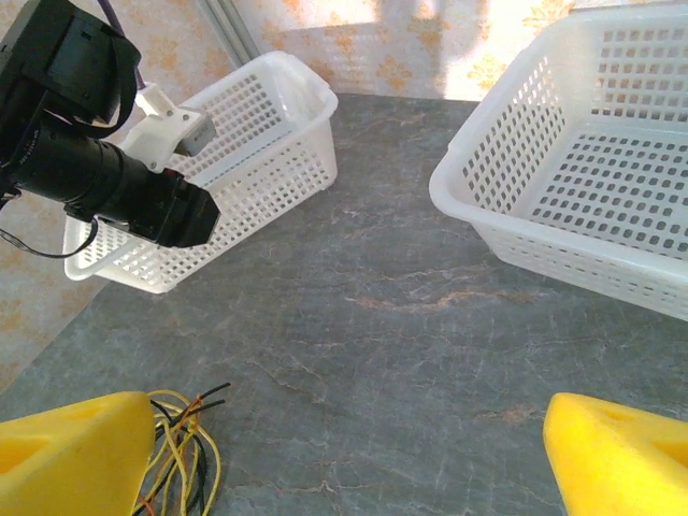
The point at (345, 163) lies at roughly 55.5 cm from the camera.
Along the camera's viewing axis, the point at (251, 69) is 59.2 cm out.
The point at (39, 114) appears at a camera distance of 26.7 cm.
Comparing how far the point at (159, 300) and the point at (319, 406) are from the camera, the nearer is the point at (319, 406).
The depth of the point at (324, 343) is 39.8 cm.
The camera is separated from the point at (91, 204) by 32.1 cm.
